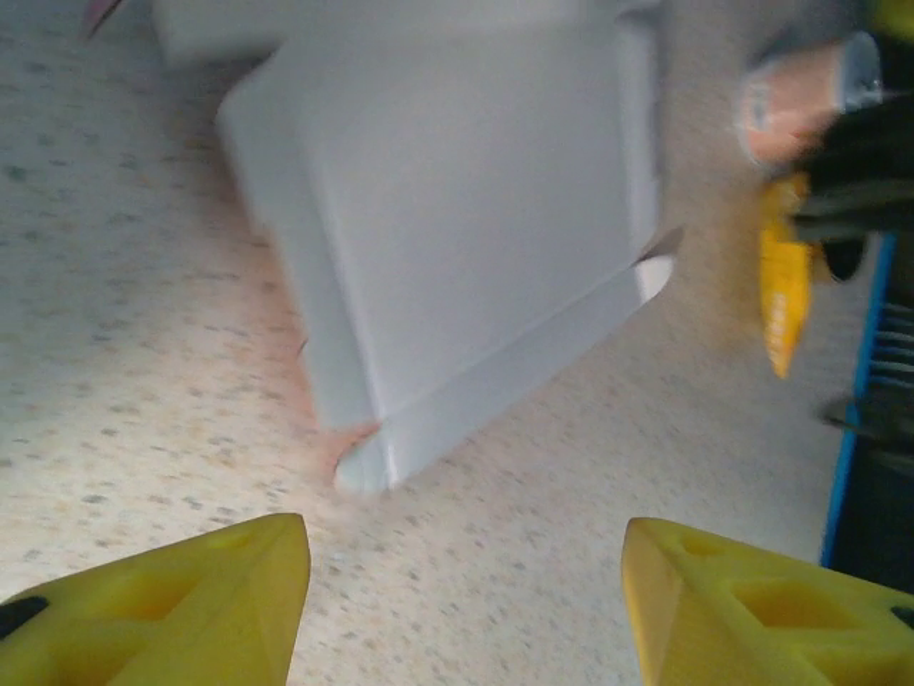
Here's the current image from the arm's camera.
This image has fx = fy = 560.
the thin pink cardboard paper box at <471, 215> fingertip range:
17.6 cm
